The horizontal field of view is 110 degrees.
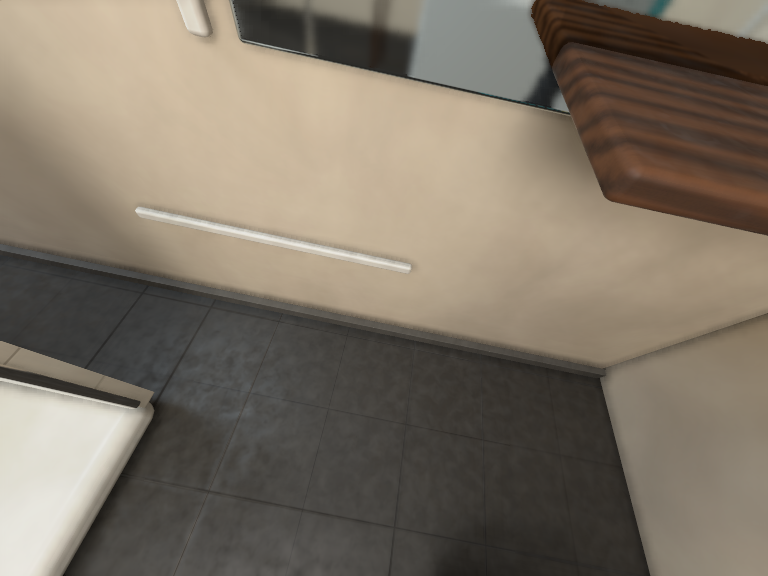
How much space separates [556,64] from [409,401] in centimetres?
104.0

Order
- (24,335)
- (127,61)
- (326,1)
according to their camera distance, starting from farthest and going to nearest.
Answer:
(24,335), (127,61), (326,1)

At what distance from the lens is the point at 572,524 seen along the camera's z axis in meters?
0.933

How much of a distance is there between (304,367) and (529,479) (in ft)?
3.059

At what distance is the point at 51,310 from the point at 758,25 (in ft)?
6.479

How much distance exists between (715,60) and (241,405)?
1360 millimetres

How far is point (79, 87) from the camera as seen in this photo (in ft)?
1.759

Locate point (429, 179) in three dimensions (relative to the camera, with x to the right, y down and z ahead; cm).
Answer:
(9.6, -23.0, 57.7)

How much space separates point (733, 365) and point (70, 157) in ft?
6.245

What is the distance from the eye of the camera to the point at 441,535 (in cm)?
87.5

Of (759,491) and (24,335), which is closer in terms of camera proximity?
(759,491)

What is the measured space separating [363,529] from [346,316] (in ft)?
2.365

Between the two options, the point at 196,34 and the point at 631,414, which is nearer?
the point at 196,34

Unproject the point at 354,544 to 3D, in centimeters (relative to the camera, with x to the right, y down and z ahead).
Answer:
(-9.1, 79.0, 83.8)

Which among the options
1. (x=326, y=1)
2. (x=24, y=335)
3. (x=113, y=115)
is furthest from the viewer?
(x=24, y=335)

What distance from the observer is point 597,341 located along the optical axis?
3.375ft

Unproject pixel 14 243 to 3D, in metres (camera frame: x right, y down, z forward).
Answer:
(-1.569, -0.189, 1.156)

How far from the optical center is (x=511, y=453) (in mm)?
1024

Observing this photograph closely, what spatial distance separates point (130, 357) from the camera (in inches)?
40.74

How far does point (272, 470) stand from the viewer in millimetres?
909

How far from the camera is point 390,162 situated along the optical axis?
0.559 metres

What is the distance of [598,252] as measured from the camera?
2.187 feet

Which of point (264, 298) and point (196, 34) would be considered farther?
point (264, 298)
